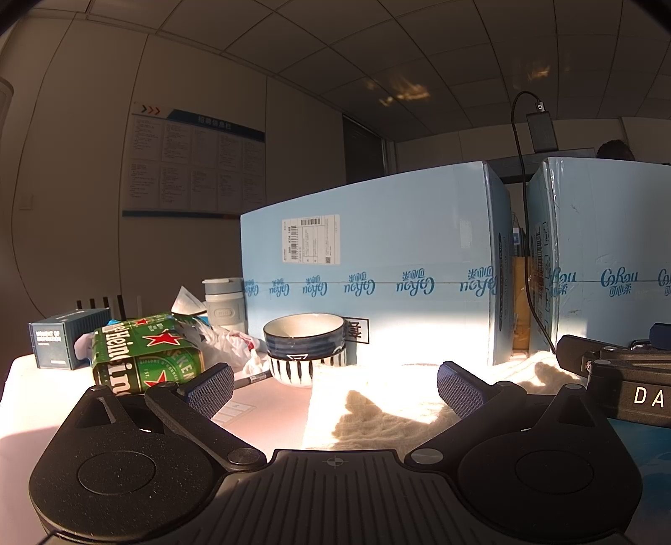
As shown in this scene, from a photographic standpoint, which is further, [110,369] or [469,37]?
[469,37]

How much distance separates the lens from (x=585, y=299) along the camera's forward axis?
26.2 centimetres

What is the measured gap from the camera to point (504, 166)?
36.6cm

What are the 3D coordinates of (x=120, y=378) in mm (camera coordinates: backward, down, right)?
(-330, 119, -288)

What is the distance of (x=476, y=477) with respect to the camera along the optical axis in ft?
0.17

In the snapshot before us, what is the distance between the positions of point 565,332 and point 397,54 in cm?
271.5

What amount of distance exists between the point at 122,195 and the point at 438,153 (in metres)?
3.70

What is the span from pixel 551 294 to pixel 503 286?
6.9cm

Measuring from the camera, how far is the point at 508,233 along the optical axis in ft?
1.24

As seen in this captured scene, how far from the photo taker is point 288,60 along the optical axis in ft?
6.94

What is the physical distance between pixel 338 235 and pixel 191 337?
31.5cm

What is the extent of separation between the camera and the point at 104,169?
1354 millimetres

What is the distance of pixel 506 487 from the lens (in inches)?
1.83

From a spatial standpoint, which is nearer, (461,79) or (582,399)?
(582,399)

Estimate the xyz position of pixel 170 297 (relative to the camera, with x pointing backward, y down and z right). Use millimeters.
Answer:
(-1759, 50, -1046)

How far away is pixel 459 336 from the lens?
0.35 m

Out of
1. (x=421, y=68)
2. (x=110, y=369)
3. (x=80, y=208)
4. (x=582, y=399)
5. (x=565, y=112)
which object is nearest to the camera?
(x=582, y=399)

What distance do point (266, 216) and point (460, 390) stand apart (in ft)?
1.65

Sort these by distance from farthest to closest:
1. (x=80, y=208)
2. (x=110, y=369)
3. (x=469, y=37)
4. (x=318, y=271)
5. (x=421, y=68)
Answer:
(x=421, y=68), (x=469, y=37), (x=80, y=208), (x=318, y=271), (x=110, y=369)

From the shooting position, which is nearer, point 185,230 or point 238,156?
point 185,230

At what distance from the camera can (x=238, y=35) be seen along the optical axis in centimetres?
166.4

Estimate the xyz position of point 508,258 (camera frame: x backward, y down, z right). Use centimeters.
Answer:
(-37.9, -4.1, 23.2)

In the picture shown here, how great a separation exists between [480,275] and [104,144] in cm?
203.2
